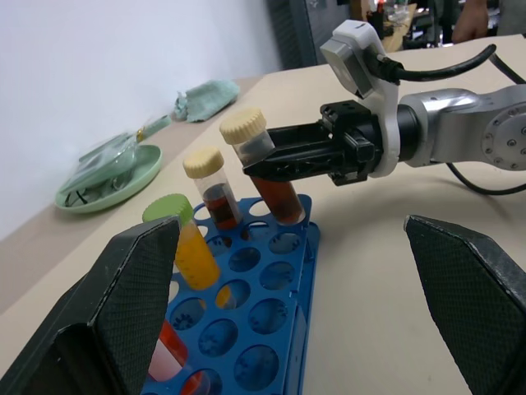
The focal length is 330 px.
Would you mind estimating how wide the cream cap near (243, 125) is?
3.2 cm
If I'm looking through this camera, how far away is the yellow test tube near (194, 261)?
23.7 cm
